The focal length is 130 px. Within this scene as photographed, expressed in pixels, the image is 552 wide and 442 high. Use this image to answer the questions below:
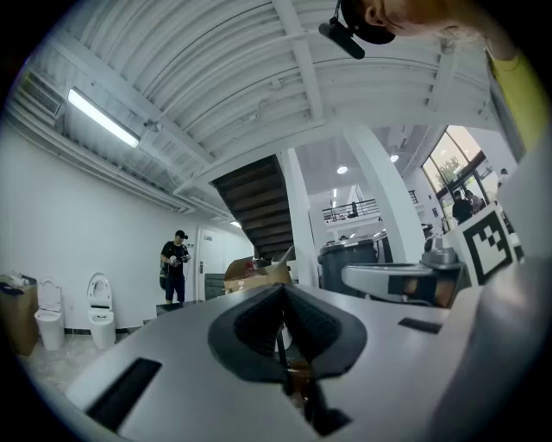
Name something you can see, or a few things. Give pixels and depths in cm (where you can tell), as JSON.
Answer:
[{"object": "windows", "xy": [453, 159]}, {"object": "distant dark staircase", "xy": [254, 203], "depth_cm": 244.6}, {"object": "strip light", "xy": [103, 118]}]

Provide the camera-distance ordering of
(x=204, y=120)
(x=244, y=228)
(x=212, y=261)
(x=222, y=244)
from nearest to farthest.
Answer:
1. (x=204, y=120)
2. (x=244, y=228)
3. (x=212, y=261)
4. (x=222, y=244)

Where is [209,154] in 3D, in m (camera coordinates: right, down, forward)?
(-1.087, -1.035, 1.795)

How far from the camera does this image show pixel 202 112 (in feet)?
3.917

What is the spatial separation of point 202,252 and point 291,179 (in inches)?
119.65

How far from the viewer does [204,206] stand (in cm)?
278.7

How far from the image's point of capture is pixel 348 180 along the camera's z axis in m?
5.968

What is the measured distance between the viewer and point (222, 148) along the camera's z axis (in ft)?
5.885

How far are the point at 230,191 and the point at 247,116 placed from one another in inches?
55.59

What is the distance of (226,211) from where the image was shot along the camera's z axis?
331.4cm

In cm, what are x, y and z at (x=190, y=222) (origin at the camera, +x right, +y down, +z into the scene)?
(-225.7, 5.2, 298.5)

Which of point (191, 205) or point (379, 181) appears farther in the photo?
point (191, 205)

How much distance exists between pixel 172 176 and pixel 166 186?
1.368 feet

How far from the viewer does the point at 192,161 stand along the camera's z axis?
6.166 ft

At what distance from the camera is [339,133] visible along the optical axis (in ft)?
4.689

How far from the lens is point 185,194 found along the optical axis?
7.972ft

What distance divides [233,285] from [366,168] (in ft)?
5.649

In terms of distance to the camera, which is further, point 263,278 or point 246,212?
point 246,212
